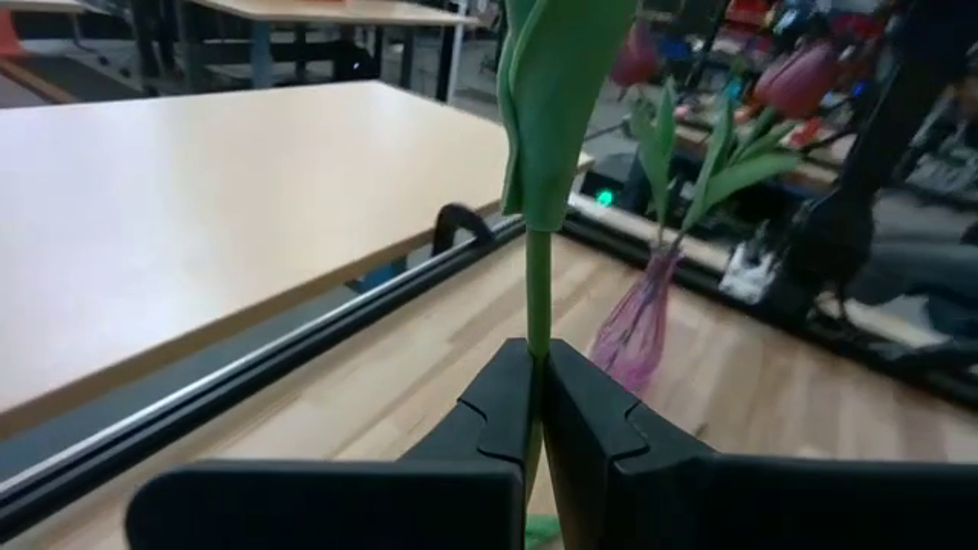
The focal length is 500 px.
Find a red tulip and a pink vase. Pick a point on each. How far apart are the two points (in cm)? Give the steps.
Red tulip: at (636, 63), depth: about 39.8 cm
Pink vase: at (630, 342), depth: about 49.5 cm
Offset across the image: about 23.9 cm
Depth offset = 49.5 - 39.8 = 9.7 cm
Straight-line distance = sqrt(offset across the image^2 + depth offset^2) = sqrt(23.9^2 + 9.7^2) = 25.8 cm
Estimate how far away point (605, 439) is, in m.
0.06
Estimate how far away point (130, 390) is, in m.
0.44
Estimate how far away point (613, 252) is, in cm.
74.5
